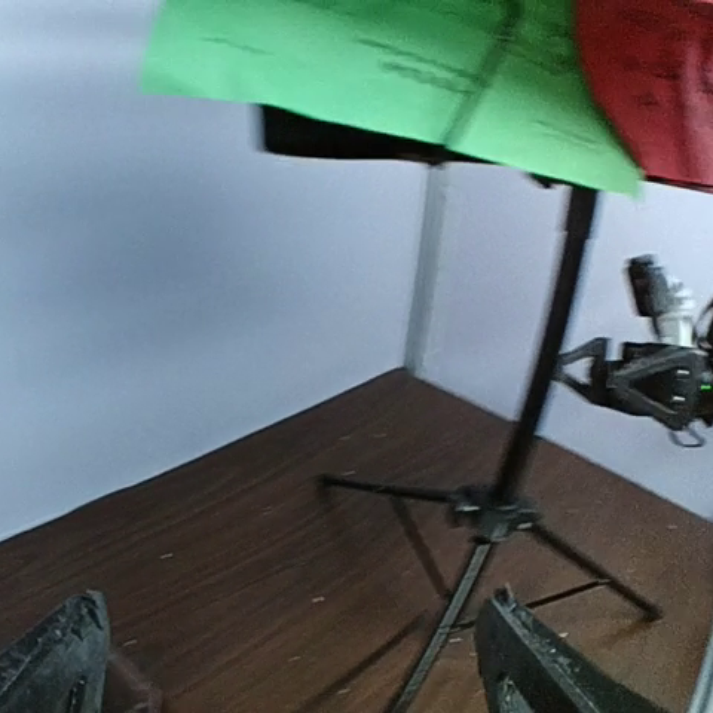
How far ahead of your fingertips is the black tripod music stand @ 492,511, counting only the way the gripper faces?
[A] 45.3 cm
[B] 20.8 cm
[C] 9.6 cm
B
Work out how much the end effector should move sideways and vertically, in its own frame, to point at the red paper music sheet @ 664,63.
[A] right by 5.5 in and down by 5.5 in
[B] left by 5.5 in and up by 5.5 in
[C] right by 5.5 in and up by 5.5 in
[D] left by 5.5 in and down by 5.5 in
C
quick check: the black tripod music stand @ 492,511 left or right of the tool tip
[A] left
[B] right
B
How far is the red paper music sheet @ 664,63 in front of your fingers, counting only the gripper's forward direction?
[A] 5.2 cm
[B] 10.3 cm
B
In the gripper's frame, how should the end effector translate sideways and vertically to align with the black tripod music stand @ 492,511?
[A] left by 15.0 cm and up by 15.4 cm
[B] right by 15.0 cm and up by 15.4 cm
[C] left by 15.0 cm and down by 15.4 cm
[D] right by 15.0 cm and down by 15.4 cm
D
